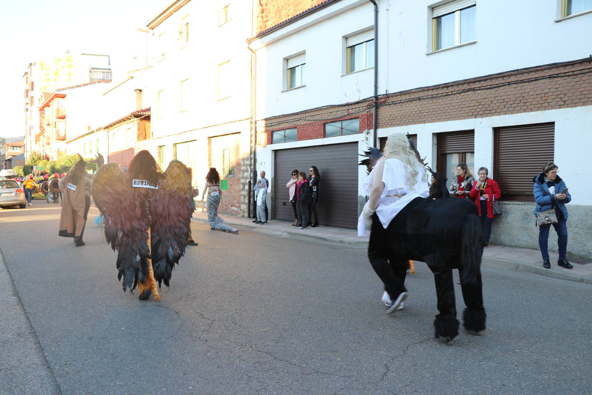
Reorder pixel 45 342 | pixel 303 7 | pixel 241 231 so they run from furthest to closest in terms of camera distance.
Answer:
pixel 303 7 → pixel 241 231 → pixel 45 342

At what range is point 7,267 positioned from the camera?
24.3 feet

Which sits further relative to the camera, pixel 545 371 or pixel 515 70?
pixel 515 70

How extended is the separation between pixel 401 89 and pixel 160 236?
876 centimetres

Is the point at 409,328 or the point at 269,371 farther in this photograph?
the point at 409,328

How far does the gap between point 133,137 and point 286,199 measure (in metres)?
17.3

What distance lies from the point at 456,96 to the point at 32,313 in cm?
944

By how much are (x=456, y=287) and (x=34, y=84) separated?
269 ft

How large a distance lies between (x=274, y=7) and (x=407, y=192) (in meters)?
15.5

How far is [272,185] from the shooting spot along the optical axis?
16969 mm

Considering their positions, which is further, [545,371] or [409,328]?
[409,328]

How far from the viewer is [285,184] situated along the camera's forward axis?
53.9ft

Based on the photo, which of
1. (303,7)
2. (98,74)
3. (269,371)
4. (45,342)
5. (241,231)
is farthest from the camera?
(98,74)

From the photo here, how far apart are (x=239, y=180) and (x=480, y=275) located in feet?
49.8

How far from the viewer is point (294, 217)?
1491 cm

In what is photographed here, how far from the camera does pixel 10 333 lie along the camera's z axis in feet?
13.9

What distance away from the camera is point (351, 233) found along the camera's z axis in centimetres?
1241

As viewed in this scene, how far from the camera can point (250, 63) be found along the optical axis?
1792 centimetres

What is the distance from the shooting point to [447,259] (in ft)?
12.7

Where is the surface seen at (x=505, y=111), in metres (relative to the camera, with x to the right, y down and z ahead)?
(4.37, -1.79, 10.02)

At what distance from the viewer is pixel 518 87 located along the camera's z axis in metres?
9.76

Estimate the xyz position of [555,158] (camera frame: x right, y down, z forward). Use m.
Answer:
(4.99, -0.75, 9.21)

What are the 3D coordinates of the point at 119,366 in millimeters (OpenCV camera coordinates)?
(-1262, 1212, 3434)
